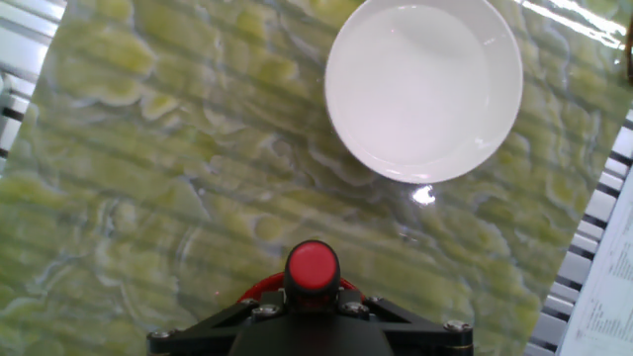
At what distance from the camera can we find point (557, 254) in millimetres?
526

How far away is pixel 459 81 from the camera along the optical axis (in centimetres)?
46.1

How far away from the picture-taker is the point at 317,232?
0.488 m

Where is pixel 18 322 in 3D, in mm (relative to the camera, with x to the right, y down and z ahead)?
(-308, 153, 458)

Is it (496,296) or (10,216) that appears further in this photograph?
(496,296)

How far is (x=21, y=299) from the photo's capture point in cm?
45.6

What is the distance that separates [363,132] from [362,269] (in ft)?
0.514

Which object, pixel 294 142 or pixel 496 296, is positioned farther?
pixel 496 296

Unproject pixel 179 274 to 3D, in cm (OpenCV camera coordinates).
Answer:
(-14.8, 10.6, 47.4)

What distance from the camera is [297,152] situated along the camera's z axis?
477mm

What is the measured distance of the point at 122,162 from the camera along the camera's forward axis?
45.6 centimetres

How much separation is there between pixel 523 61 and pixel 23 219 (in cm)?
55.2

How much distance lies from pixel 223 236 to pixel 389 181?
0.190m

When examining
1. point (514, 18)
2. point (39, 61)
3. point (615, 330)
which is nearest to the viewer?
point (39, 61)

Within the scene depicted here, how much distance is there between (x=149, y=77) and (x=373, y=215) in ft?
0.899

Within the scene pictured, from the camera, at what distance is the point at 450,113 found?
0.463 metres

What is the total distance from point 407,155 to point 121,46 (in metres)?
0.306

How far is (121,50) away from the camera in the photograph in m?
0.445

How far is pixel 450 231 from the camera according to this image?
50.7 cm

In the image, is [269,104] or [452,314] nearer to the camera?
[269,104]

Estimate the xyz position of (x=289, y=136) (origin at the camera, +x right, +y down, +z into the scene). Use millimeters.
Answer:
(-32, -39, 474)

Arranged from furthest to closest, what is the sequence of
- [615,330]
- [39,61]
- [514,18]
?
[615,330]
[514,18]
[39,61]

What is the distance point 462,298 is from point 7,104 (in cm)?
52.1
